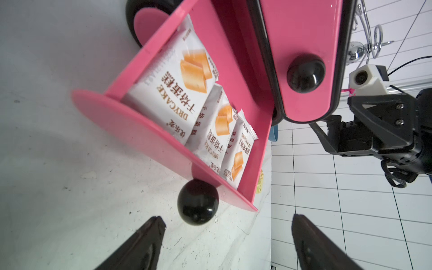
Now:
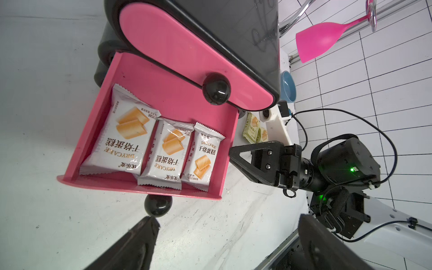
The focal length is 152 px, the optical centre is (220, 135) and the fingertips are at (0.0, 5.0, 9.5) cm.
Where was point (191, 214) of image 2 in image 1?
[172, 243]
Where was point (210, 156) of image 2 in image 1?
[244, 155]
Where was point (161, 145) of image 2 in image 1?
[215, 118]
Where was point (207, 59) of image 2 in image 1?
[319, 31]
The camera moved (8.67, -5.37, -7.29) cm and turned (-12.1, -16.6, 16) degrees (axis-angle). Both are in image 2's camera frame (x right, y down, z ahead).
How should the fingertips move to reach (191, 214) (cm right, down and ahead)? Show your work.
Match in image 1: (172, 243)
Lens distortion: small
Corrected for the turn = (172, 243) rotated by (12.1, 16.6, -16) degrees = (243, 201)
Parallax in x = 243 - 191 = 52 px
Pixels from centre = 243 - 220 = 23 px
Depth = (focal length · move right - pixels from centre · move ahead) / parallax = (152 · 8.67 - 23 · (-7.29)) / 52 = (1317.84 - (-167.67)) / 52 = 1485.51 / 52 = 28.6 cm
Right of the camera ≈ -5.6 cm
Down from the camera ≈ 14.0 cm
From the fingertips = (right, down, depth) - fingertips = (-5.6, 14.0, 28.6) - (0.0, 5.0, 9.5) = (-5.6, 9.0, 19.1) cm
Between the fingers? no
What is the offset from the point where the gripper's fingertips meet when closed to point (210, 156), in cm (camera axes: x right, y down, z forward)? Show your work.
Match in image 1: (244, 155)
Lens distortion: small
Corrected for the turn = (244, 155) rotated by (12.1, 16.6, -16) degrees = (293, 109)
Parallax in x = 293 - 210 = 83 px
Pixels from centre = 293 - 220 = 73 px
Depth = (focal length · move right - pixels from centre · move ahead) / parallax = (152 · 8.67 - 73 · (-7.29)) / 83 = (1317.84 - (-532.17)) / 83 = 1850.01 / 83 = 22.3 cm
Right of the camera ≈ -1.5 cm
Down from the camera ≈ 2.9 cm
From the fingertips = (right, down, depth) - fingertips = (-1.5, 2.9, 22.3) - (0.0, 5.0, 9.5) = (-1.5, -2.1, 12.8) cm
Between the fingers? no
